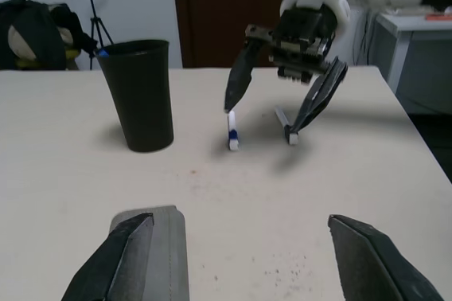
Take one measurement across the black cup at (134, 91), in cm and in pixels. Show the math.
Physical size ≈ 13.0 cm
Opposite edges: (132, 41), (138, 151)
Apparent size = √((138 − 132)² + (151 − 41)²) = 110 px
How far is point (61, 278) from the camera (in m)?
0.23
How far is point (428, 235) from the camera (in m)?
0.23
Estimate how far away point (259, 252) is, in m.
0.23
